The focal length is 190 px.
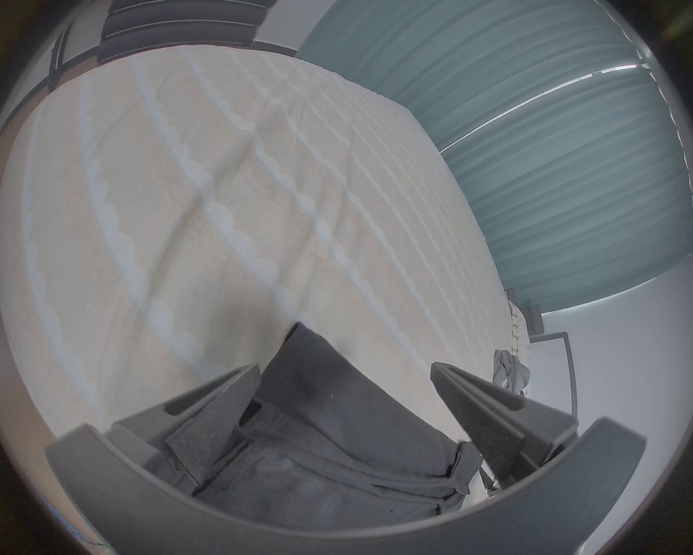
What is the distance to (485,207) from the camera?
1149mm

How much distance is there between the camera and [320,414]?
13.3 centimetres

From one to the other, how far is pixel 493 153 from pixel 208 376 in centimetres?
162.7

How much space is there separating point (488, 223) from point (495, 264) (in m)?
0.388

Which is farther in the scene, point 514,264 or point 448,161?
point 514,264

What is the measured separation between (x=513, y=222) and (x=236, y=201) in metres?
1.686

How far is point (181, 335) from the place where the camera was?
9.4 centimetres

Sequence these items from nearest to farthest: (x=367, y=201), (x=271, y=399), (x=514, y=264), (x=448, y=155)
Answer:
1. (x=271, y=399)
2. (x=367, y=201)
3. (x=448, y=155)
4. (x=514, y=264)

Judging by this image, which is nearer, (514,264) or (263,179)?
(263,179)

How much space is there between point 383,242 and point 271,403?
22.0cm

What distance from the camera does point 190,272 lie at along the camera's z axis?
106 millimetres

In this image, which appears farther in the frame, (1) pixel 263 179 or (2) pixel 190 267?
(1) pixel 263 179

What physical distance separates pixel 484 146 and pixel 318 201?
56.83 inches

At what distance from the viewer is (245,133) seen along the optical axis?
155mm

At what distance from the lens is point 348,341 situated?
0.176 m

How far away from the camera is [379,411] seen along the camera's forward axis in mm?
171

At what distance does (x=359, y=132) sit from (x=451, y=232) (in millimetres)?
360

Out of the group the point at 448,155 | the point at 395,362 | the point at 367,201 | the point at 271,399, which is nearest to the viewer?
the point at 271,399

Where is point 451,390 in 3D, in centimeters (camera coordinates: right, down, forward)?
(4.9, 5.2, 7.1)

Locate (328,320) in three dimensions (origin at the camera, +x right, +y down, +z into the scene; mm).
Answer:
(-15, 39, 168)

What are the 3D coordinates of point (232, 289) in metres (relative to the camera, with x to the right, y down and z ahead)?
(-0.081, 0.009, 0.123)

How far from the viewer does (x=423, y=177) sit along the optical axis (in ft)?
1.557

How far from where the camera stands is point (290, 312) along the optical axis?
0.482 ft
